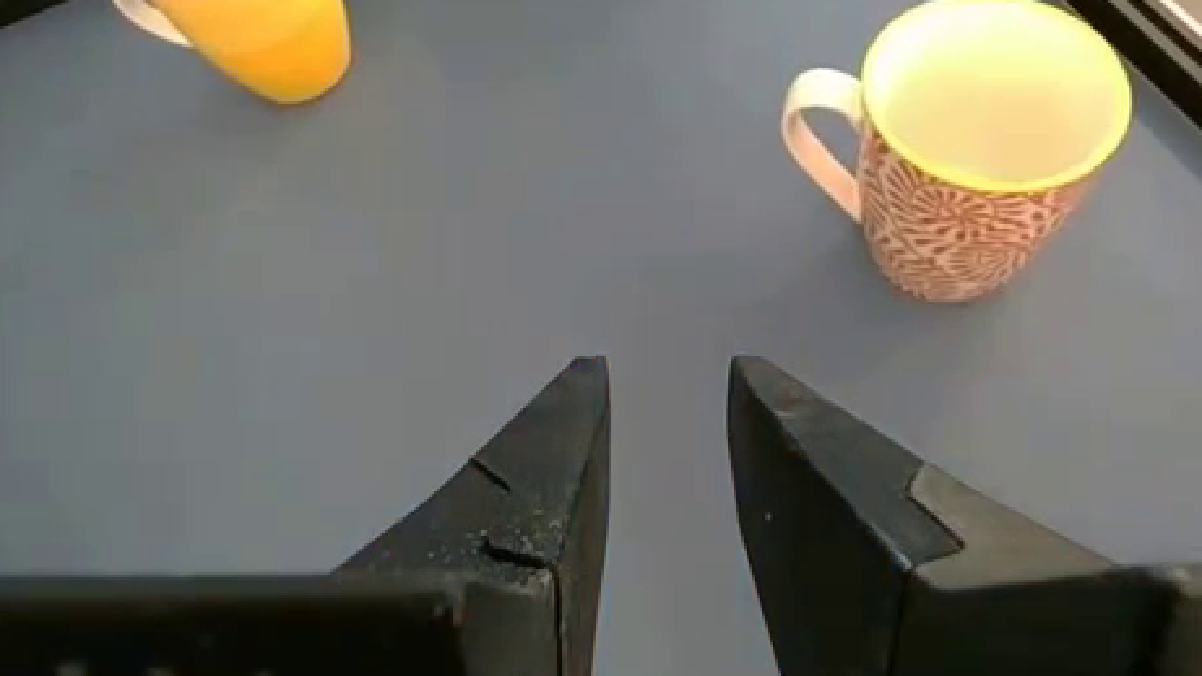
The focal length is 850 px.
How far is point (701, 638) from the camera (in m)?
0.32
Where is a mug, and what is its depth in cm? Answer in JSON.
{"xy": [984, 105], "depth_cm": 28.9}
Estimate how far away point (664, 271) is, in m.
0.40
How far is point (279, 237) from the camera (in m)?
0.45
